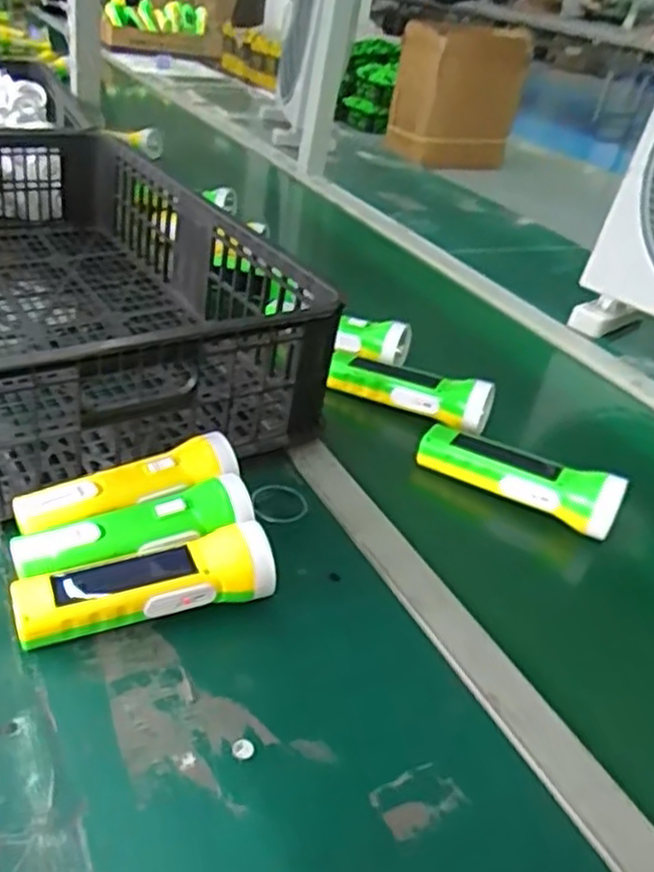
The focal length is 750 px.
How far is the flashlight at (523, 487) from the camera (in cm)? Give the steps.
Endpoints: (417, 444), (619, 513)
Actual size ≈ 18.8 cm
Apparent size = sqrt((619 - 417)^2 + (513 - 444)^2) = 213 px
Distance = focal length * actual size / apparent size = 750 * 18.8 / 213 = 66.2 cm
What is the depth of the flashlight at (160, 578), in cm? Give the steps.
Endpoints: (11, 614), (272, 555)
Actual size ≈ 18.0 cm
Apparent size = sqrt((272 - 11)^2 + (614 - 555)^2) = 268 px
Distance = focal length * actual size / apparent size = 750 * 18.0 / 268 = 50.4 cm
